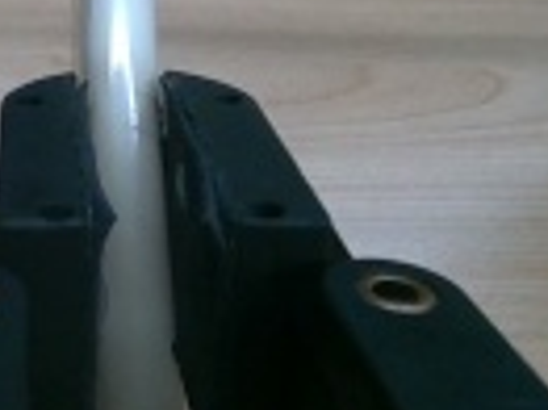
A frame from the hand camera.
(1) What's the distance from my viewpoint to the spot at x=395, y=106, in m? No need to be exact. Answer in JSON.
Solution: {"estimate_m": 0.29}
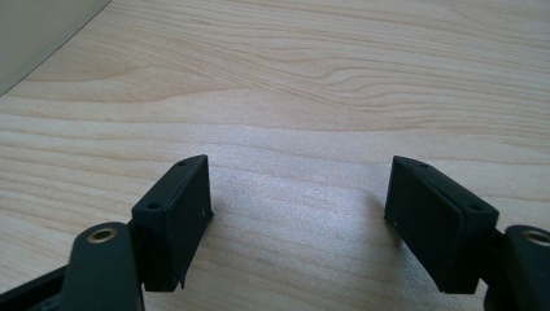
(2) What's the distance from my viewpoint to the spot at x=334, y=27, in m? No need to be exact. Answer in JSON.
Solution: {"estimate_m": 0.16}
